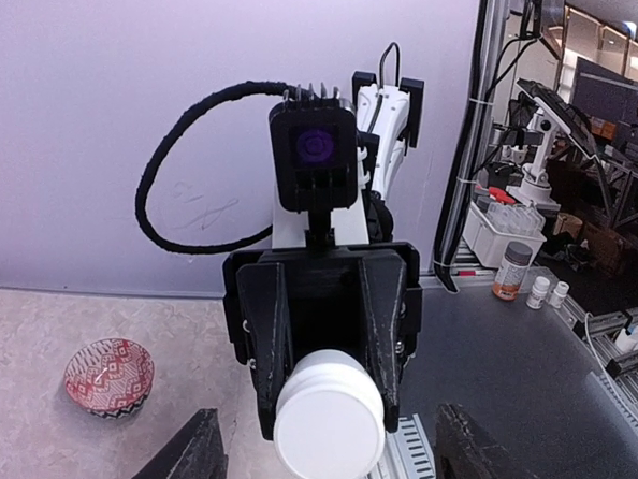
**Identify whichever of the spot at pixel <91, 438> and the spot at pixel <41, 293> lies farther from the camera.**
The spot at pixel <41, 293>.

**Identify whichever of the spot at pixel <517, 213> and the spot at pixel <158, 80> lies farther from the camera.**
The spot at pixel <517, 213>.

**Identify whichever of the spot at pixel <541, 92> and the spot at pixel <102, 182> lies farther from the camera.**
The spot at pixel <102, 182>.

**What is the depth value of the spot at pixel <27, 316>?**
About 50.7 cm.

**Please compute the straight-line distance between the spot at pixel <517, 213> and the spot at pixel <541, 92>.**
About 30.9 cm.

